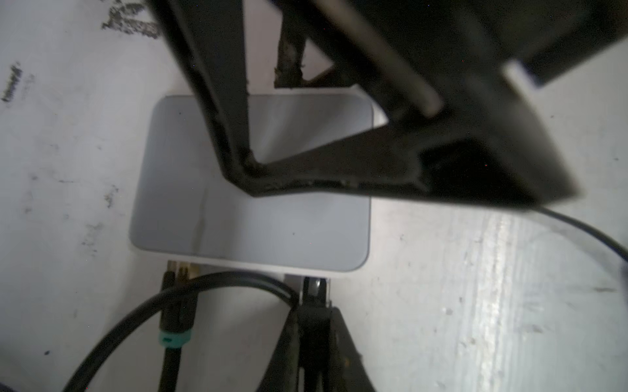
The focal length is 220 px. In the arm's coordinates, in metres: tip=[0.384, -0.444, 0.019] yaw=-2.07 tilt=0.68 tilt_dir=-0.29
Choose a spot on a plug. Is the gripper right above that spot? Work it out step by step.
Plug: pixel (311, 288)
Going straight down, the gripper lands at: (310, 318)
Error right in the image: about 0.003 m
Error up in the image: about 0.014 m
Image right, in the arm's axes = (cos(yaw), sin(yaw)) = (cos(-2.07), sin(-2.07)) = (-0.479, -0.878)
Image up, in the arm's axes = (-sin(yaw), cos(yaw)) = (0.878, -0.479)
Move = error right * image right + error up * image up = 0.003 * (-0.479, -0.878) + 0.014 * (0.878, -0.479) = (0.011, -0.009) m
Target = tip + move = (0.384, -0.444) + (0.011, -0.009) = (0.395, -0.453) m
Length of the move = sqrt(0.011^2 + (-0.009)^2) = 0.014 m
Lined up (within 0.02 m)? 0.014 < 0.02, so yes
